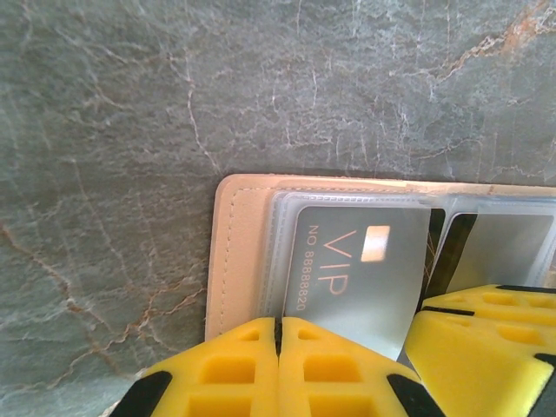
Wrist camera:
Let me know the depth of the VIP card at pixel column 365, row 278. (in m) I'd say 0.11 meters.
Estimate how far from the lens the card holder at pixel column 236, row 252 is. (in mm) Close to 87 millimeters.
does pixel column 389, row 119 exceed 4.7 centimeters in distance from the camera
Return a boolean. True
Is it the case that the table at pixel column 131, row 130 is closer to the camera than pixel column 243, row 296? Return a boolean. True
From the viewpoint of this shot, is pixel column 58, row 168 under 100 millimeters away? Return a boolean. True
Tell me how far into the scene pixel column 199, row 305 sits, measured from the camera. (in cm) About 9 centimeters from the camera.
